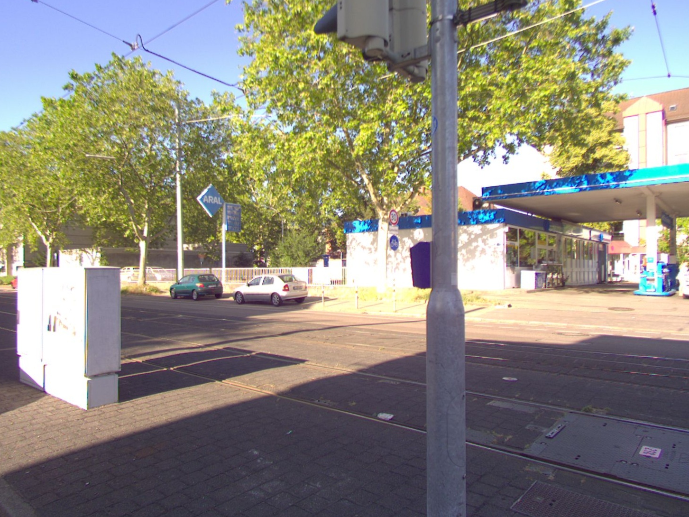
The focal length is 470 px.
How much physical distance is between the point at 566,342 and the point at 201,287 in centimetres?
1970

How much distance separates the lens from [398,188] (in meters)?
20.6

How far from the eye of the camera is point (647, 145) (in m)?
51.3

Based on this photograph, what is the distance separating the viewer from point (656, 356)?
748cm

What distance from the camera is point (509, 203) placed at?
2470cm

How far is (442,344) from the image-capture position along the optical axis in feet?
28.7

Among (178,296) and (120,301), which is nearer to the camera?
(120,301)

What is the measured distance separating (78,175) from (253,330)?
25.8 metres

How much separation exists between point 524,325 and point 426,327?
338 cm

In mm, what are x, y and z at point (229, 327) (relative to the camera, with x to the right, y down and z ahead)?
(-2786, 1622, 11292)

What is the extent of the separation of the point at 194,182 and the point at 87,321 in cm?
2856

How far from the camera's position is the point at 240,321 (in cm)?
1274

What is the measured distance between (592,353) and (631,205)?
22.3 meters

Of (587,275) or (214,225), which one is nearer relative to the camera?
(587,275)

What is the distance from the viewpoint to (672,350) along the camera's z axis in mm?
8238

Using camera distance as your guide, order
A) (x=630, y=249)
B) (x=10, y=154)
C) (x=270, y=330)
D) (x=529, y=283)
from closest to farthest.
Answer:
(x=270, y=330)
(x=529, y=283)
(x=10, y=154)
(x=630, y=249)

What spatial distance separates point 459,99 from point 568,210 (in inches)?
1152

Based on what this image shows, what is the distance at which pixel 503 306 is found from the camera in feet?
58.4

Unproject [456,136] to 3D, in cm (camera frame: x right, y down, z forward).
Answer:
(43, -45, 183)

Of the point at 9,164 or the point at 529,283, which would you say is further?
the point at 9,164

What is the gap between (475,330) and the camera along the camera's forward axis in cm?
1160

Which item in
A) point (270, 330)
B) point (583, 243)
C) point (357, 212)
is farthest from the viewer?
point (357, 212)

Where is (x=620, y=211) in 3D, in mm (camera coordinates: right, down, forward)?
(16377, -2681, 29178)
